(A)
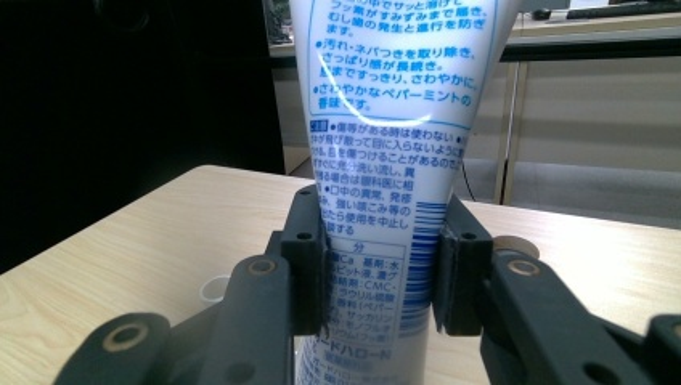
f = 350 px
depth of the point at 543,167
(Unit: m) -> 1.49 meters.
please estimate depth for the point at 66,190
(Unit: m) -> 0.86 meters.
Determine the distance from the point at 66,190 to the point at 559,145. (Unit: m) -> 1.63 meters.
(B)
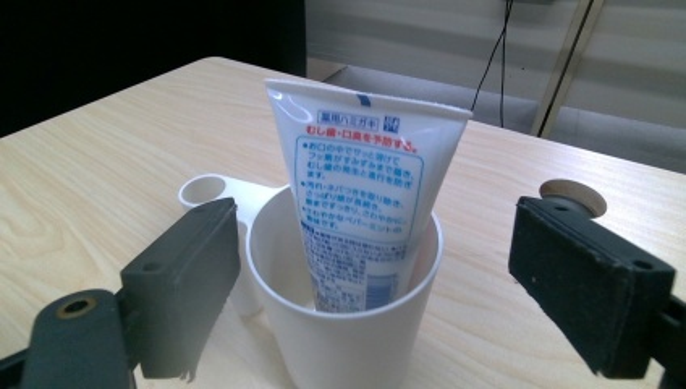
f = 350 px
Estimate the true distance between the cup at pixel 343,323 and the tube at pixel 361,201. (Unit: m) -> 0.04 meters.
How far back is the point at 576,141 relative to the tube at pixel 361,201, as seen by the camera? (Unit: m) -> 1.34 meters.
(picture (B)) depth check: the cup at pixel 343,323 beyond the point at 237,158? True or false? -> False.
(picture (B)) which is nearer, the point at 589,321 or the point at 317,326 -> The point at 589,321.
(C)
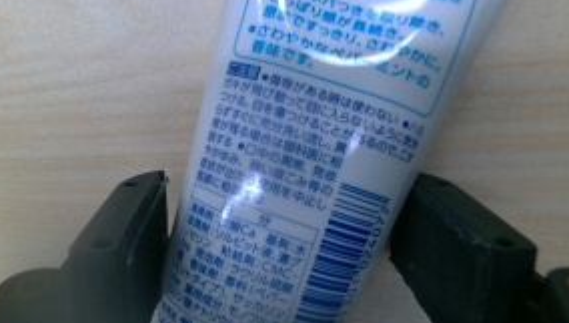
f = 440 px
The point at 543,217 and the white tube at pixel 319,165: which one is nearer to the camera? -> The white tube at pixel 319,165.
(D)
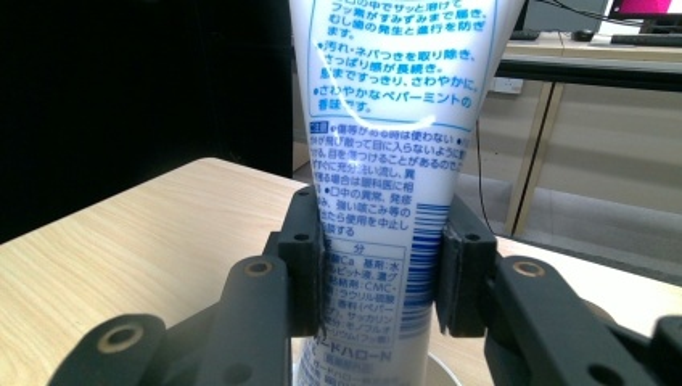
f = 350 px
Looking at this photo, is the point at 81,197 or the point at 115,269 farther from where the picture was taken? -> The point at 81,197.
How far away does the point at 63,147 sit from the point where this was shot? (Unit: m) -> 0.79 meters.
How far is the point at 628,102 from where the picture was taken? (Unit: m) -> 1.13 meters.
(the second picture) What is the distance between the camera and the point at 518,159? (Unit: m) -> 0.34 meters.
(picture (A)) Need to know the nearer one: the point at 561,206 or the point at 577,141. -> The point at 577,141.
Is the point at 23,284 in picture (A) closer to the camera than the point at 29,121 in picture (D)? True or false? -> True.
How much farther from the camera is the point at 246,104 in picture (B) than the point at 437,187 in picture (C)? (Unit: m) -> 0.36 meters.
